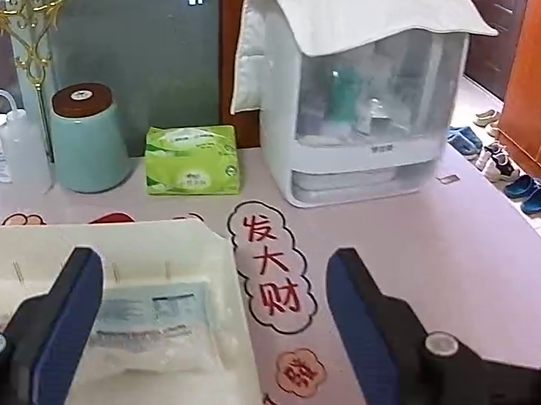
- If a pan meant to centre the green packet seen at (x=189, y=161) went the right way but far too far, which edge of the view would the green packet seen at (x=189, y=161) drift toward, right or left?
= right
- To slide the green packet seen at (x=189, y=161) away from the centre of the photo, which side of it should you push on, right or left?
= right
